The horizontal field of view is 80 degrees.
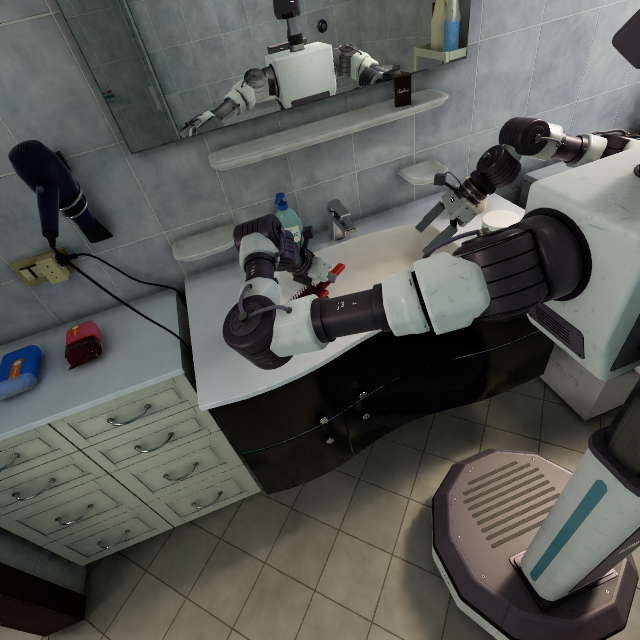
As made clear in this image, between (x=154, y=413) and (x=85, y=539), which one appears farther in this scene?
(x=85, y=539)

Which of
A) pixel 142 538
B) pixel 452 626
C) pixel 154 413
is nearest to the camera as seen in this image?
pixel 154 413

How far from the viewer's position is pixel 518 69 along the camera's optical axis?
3.869 feet

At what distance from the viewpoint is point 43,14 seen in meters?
0.782

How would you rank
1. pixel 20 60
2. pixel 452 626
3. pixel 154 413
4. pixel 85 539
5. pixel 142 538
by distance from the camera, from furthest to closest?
pixel 142 538, pixel 85 539, pixel 452 626, pixel 154 413, pixel 20 60

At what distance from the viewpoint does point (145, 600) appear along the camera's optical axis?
1.363 meters

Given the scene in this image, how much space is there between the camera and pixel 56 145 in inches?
36.24

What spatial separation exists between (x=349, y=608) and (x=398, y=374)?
80.6 centimetres

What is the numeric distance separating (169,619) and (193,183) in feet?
4.728

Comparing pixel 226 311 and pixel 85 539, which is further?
pixel 85 539

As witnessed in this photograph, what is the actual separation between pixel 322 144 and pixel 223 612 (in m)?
1.559

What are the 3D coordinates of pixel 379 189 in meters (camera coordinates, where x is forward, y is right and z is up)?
(1.277, 0.199, 0.437)

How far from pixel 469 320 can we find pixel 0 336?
53.10 inches

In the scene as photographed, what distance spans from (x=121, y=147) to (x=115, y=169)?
0.060 metres

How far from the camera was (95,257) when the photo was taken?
1.080m

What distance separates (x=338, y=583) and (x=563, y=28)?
190.4cm

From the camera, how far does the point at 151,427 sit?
108.1cm

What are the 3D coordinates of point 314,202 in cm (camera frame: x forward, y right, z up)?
(122.9, -1.8, 37.9)

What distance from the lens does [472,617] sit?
3.662 ft

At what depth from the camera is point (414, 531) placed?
1.375 metres

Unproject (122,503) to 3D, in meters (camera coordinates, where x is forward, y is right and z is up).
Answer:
(1.262, -0.654, -0.608)

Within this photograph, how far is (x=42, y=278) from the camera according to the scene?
1.091 m

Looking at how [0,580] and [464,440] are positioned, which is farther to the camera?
[464,440]
